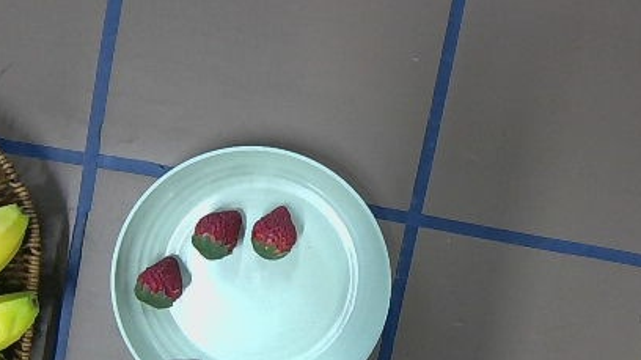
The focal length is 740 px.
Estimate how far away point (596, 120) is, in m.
0.55
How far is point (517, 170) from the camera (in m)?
0.55
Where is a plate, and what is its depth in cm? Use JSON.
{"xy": [280, 332], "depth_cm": 54.8}
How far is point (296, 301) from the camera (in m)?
0.55
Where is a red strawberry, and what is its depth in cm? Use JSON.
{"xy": [272, 238], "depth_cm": 51.3}
